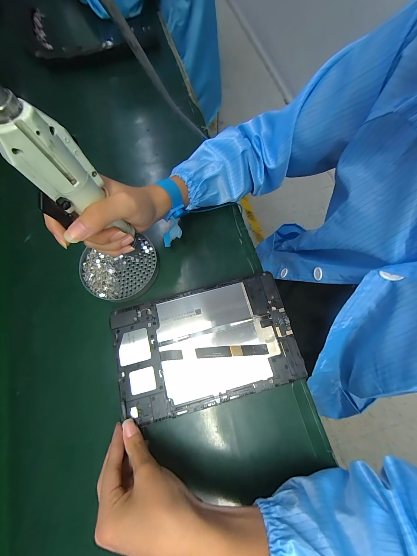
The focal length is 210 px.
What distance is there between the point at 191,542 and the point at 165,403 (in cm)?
11.7

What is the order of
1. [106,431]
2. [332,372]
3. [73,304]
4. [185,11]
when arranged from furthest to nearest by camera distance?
[185,11] → [332,372] → [73,304] → [106,431]

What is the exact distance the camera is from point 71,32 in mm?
635

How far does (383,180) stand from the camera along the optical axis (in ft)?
0.673

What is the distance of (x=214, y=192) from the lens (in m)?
0.323

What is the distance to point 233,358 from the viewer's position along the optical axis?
28.1cm

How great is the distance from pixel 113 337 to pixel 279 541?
0.866 ft

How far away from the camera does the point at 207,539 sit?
0.176 metres

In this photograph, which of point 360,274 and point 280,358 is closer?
point 360,274

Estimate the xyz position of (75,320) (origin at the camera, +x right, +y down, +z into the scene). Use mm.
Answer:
(-204, 66, 328)

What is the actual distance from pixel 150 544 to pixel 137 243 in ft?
0.951

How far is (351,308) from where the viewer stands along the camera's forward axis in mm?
268

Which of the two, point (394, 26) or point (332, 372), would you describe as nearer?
point (394, 26)

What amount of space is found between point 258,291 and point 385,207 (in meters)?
0.165

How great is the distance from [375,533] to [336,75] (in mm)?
457

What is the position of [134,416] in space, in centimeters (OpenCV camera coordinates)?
(-9.1, 17.2, 26.4)

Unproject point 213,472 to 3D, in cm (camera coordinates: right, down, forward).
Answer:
(0.6, 24.6, 26.9)

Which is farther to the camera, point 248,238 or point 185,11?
point 185,11

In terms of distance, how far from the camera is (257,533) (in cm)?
18.9

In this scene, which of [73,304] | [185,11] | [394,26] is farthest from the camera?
[185,11]

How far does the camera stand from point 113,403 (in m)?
0.276

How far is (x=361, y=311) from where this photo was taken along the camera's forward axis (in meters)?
0.266

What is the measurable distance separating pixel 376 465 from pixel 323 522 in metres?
1.160
